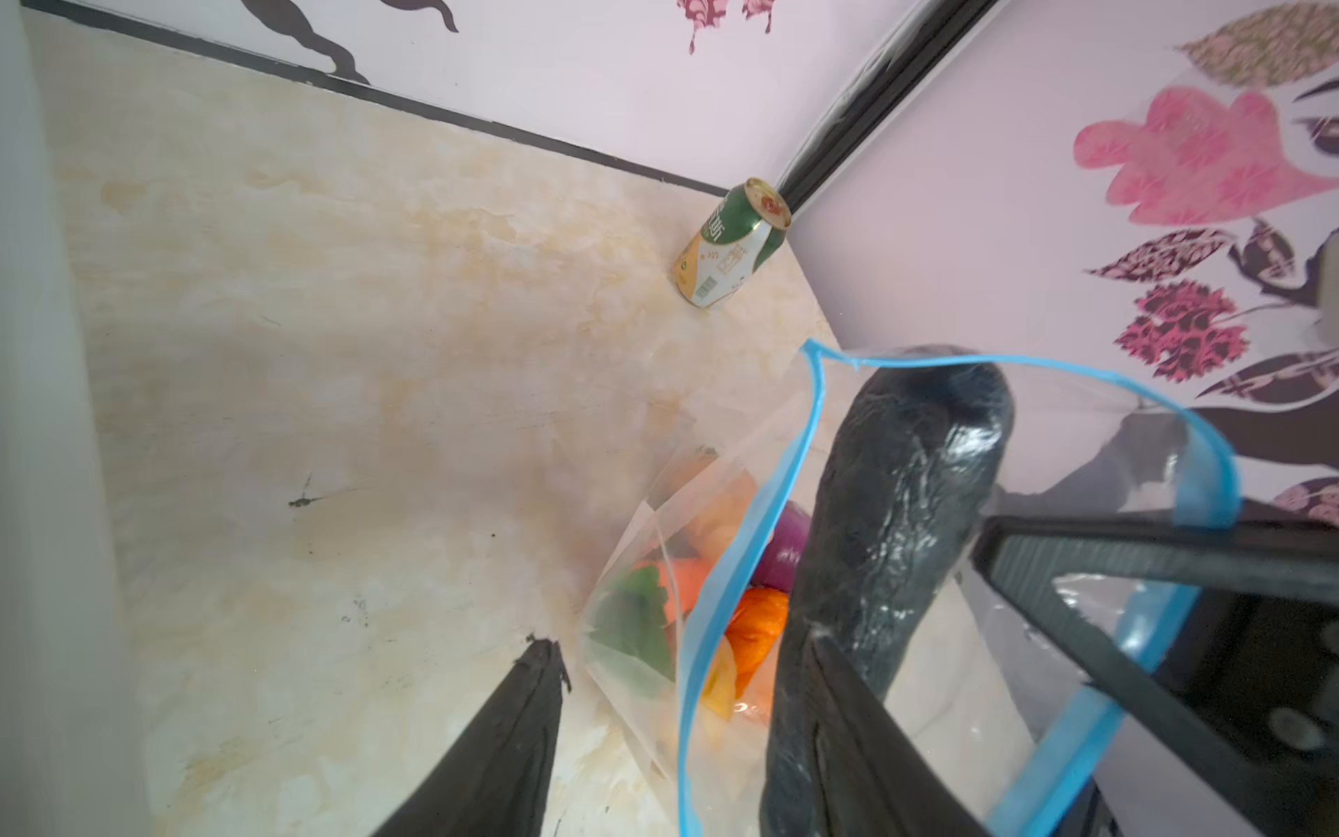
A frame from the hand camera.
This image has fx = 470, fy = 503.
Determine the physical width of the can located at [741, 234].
6.2 centimetres
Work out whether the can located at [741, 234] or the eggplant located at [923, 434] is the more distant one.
the can
